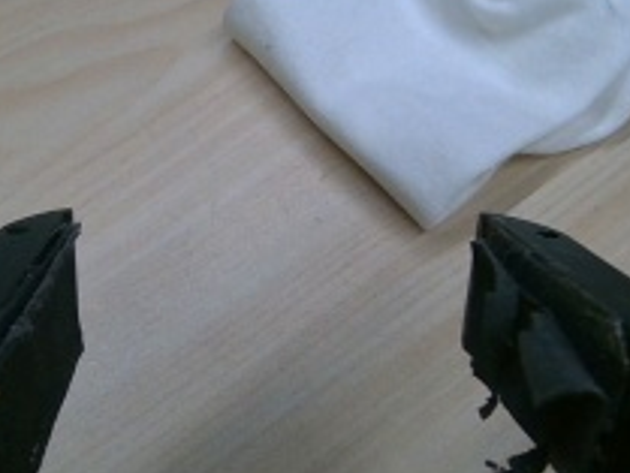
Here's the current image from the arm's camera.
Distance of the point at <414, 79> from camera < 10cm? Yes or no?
No.
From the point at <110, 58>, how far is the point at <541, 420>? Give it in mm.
I get 148mm.
